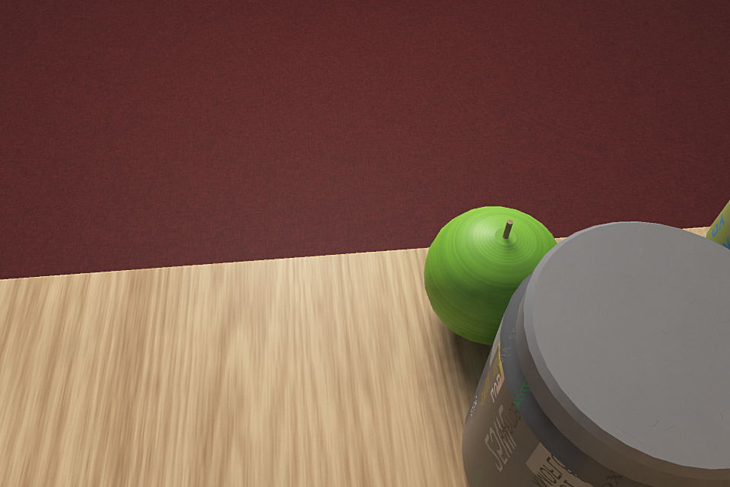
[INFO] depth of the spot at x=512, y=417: 0.18 m.
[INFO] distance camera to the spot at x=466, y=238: 0.26 m.
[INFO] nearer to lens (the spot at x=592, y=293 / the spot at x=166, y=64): The spot at x=592, y=293.
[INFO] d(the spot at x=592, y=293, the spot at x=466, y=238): 0.09 m.
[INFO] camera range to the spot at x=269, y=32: 1.71 m.
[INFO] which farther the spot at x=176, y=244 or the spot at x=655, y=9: The spot at x=655, y=9.
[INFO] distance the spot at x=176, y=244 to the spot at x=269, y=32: 0.74 m.
